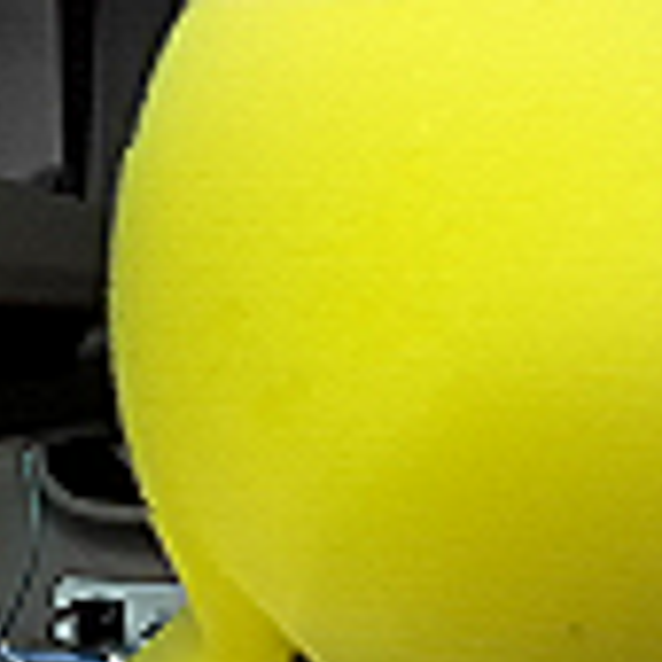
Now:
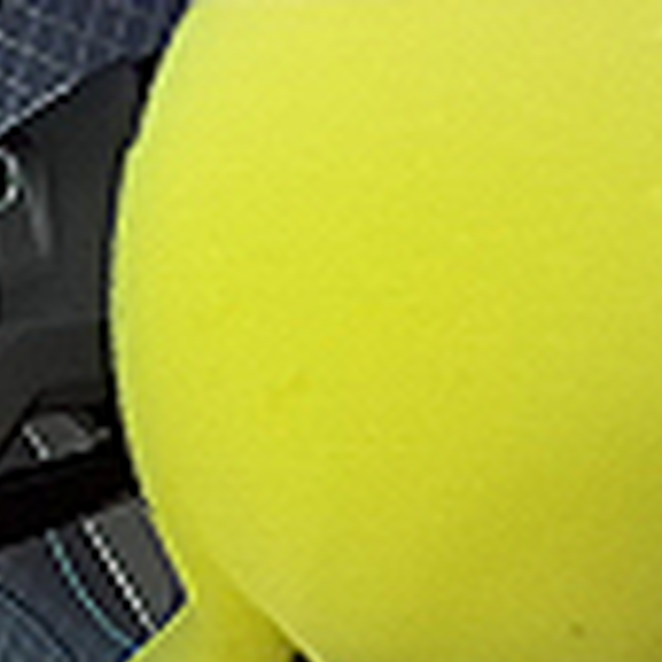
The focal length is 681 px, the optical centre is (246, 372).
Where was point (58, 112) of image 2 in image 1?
out of view
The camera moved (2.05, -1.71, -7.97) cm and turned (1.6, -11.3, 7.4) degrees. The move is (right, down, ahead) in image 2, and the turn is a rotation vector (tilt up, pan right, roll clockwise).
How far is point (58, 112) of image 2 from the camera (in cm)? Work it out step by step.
In image 1: out of view, so can't triangulate
Estimated depth ~ 62.1 cm
